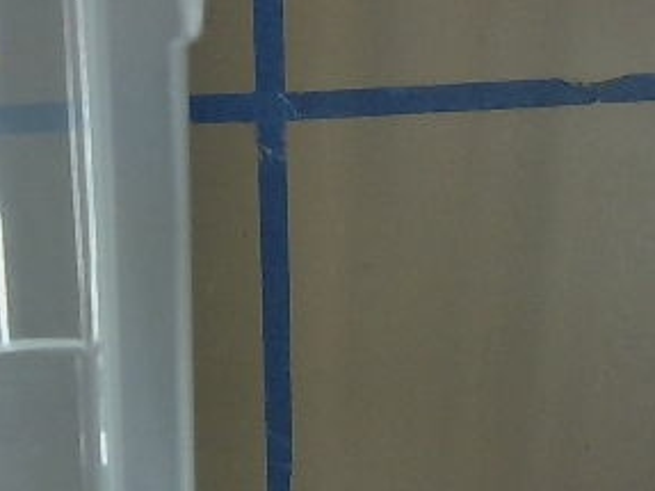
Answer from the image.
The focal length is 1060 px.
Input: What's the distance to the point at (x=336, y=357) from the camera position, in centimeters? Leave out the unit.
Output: 39.6
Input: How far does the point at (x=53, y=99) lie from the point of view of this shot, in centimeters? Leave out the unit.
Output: 34.4
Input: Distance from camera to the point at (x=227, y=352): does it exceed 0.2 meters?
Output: yes
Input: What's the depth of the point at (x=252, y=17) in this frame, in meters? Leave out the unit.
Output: 0.345
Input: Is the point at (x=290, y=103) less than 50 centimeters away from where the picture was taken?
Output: yes
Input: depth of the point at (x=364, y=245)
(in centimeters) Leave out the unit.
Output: 38.1
